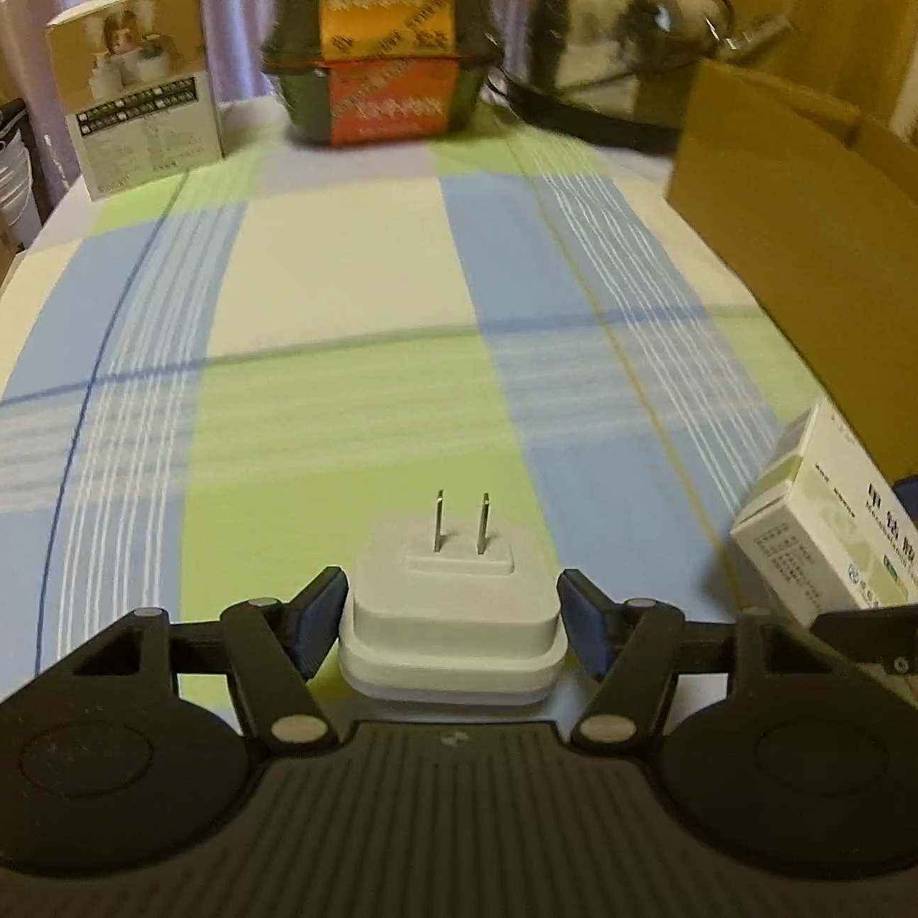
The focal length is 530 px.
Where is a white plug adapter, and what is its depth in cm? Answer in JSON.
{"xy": [450, 613], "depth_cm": 12.4}
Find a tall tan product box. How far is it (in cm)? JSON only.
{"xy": [129, 62], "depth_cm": 27.0}
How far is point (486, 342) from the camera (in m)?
0.264
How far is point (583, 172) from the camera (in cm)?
38.7
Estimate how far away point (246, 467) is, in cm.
21.5
